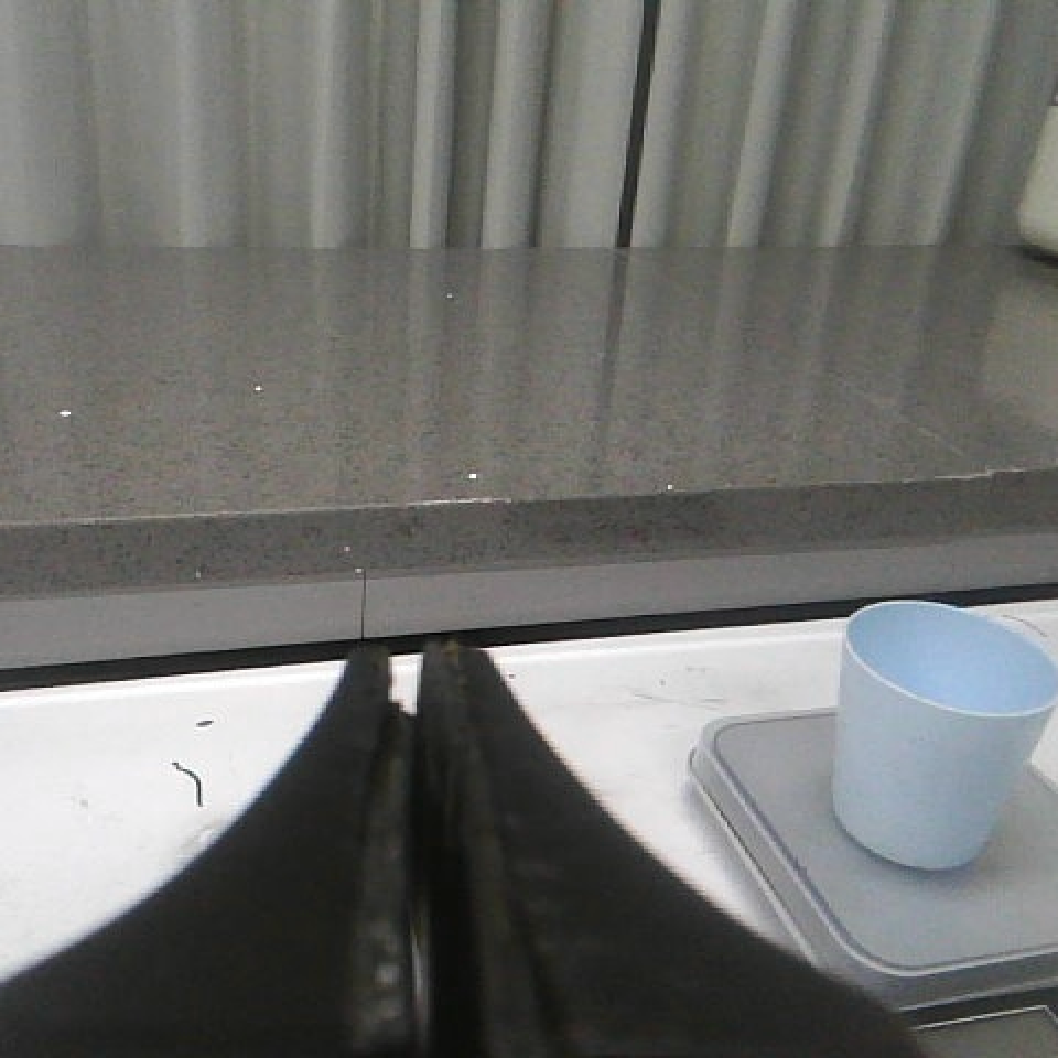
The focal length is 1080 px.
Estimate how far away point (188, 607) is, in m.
0.575
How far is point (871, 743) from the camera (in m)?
0.406
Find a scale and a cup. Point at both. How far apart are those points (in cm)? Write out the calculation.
Scale: at (1003, 948), depth ≈ 39.1 cm
Cup: at (920, 706), depth ≈ 38.3 cm
Gap in the image plane ≈ 9.4 cm
Depth gap = 39.1 - 38.3 = 0.8 cm
Straight-line distance = √(gap in the image plane² + depth gap²) = √(9.4² + 0.8²) = 9.4 cm
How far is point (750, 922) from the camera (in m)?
0.444
